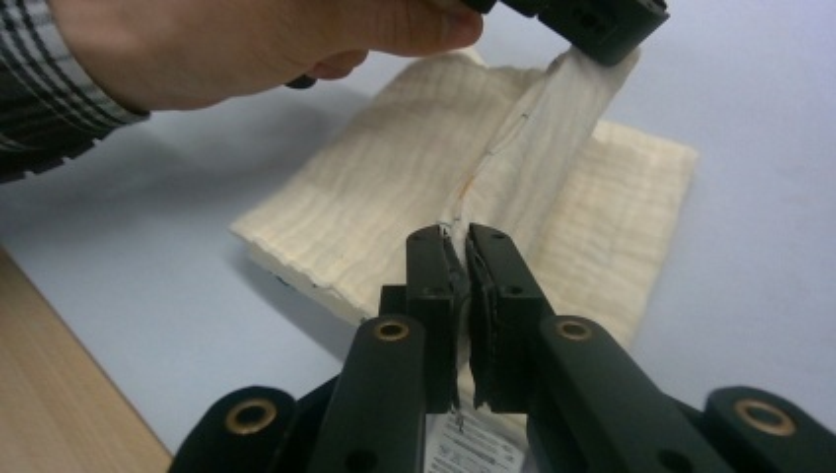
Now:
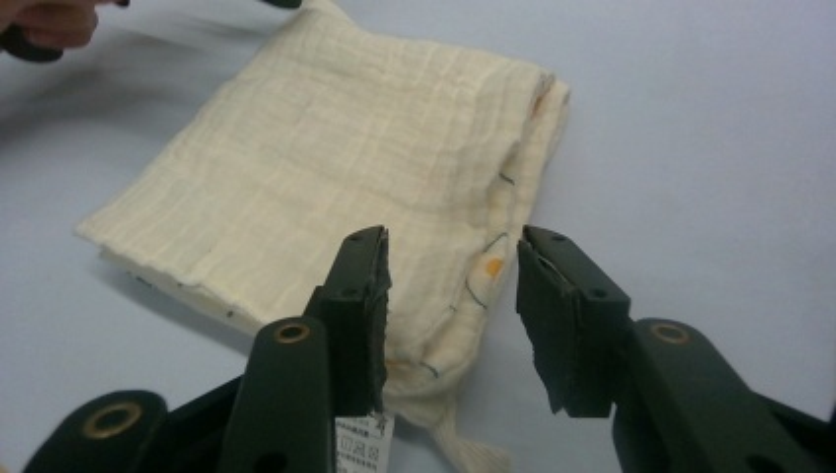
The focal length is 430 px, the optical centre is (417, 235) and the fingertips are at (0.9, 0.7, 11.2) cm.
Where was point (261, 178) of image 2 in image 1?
[387, 191]
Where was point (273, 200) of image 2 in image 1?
[398, 211]
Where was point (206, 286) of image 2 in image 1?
[336, 289]
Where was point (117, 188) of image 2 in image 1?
[269, 194]
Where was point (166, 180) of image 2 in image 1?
[308, 189]
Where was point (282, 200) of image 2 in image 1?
[407, 212]
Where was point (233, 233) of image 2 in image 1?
[362, 240]
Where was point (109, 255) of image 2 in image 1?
[258, 252]
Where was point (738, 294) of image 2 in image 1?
out of view
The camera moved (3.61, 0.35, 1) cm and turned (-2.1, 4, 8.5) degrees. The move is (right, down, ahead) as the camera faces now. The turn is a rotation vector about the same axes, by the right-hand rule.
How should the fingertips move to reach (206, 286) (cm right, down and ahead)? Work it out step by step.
In image 1: (336, 289)
Lens distortion: small
Without the rotation = (336, 289) rotated by (2.1, -4, -8.5) degrees = (313, 288)
Shift in x = 313 − 206 = 107 px
Pixels from centre = 313 − 417 = -104 px
Depth = (focal length × move right − pixels from centre × move ahead) ÷ shift = (430 × 3.61 − (-104) × 1) ÷ 107 = (1552.3 − (-104)) ÷ 107 = 1656.3 ÷ 107 = 15.5 cm
Right of the camera = (x − centre x) × depth ÷ focal length = (206 − 417) × 15.5 ÷ 430 = -7.6 cm
Down from the camera = (y − centre y) × depth ÷ focal length = (286 − 235) × 15.5 ÷ 430 = 1.8 cm
From the fingertips = (right, down, depth) − fingertips = (-7.6, 1.8, 15.5) − (0.9, 0.7, 11.2) = (-8.5, 1.1, 4.3) cm
Between the fingers? no
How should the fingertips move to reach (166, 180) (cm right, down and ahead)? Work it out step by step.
In image 1: (308, 189)
Lens distortion: small
Without the rotation = (308, 189) rotated by (2.1, -4, -8.5) degrees = (268, 191)
Shift in x = 268 − 166 = 102 px
Pixels from centre = 268 − 417 = -149 px
Depth = (focal length × move right − pixels from centre × move ahead) ÷ shift = (430 × 3.61 − (-149) × 1) ÷ 102 = (1552.3 − (-149)) ÷ 102 = 1701.3 ÷ 102 = 16.7 cm
Right of the camera = (x − centre x) × depth ÷ focal length = (166 − 417) × 16.7 ÷ 430 = -9.7 cm
Down from the camera = (y − centre y) × depth ÷ focal length = (180 − 235) × 16.7 ÷ 430 = -2.1 cm
From the fingertips = (right, down, depth) − fingertips = (-9.7, -2.1, 16.7) − (0.9, 0.7, 11.2) = (-10.6, -2.8, 5.5) cm
Between the fingers? no
